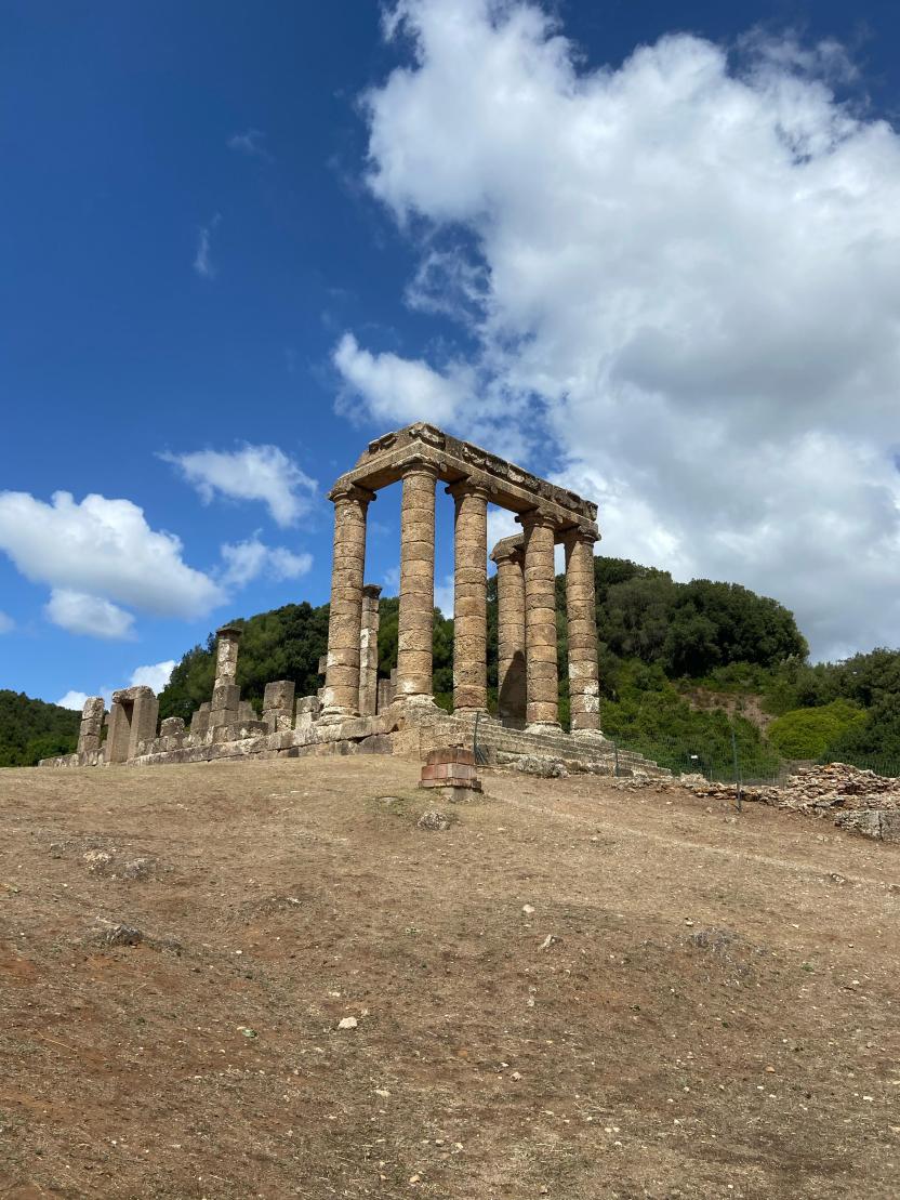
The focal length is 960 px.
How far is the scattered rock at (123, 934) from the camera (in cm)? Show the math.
Endpoints: (101, 936), (144, 936)
True size ≈ 33.9 cm
Size in pixels = 144 − 101 = 43 px
Depth = focal length × true size / size in pixels = 960 × 33.9 / 43 = 756.8 cm
